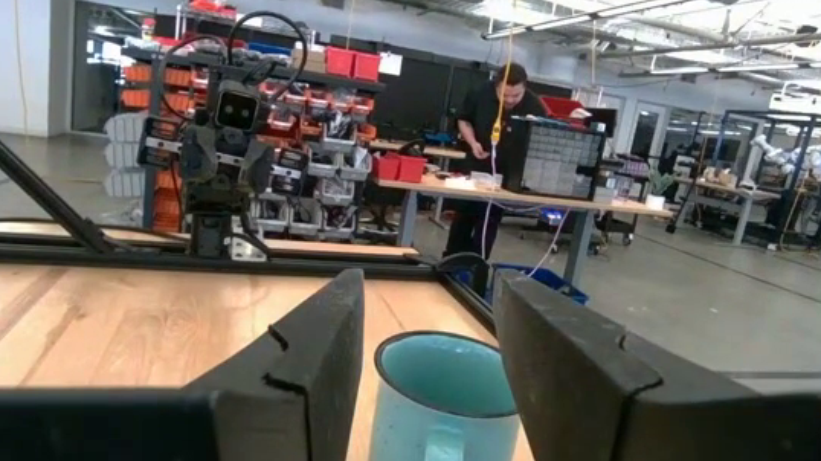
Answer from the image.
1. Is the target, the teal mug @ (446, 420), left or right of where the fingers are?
right
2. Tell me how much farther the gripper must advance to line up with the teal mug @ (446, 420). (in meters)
about 0.132 m
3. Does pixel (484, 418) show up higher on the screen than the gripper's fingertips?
no
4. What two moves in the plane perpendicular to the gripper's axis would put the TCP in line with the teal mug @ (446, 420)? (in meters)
right 0.029 m, down 0.166 m
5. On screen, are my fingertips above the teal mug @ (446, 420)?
yes
